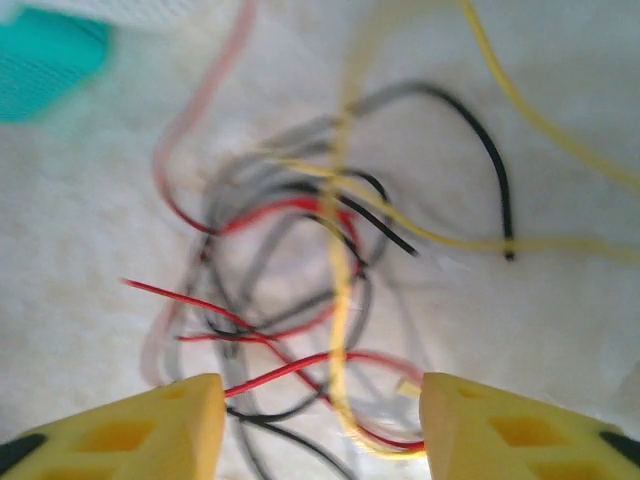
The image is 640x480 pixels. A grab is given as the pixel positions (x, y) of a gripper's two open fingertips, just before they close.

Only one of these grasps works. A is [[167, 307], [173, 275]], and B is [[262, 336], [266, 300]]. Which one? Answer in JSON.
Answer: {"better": "A", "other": "misses"}

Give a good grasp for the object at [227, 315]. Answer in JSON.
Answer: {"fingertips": [[183, 315], [188, 277]]}

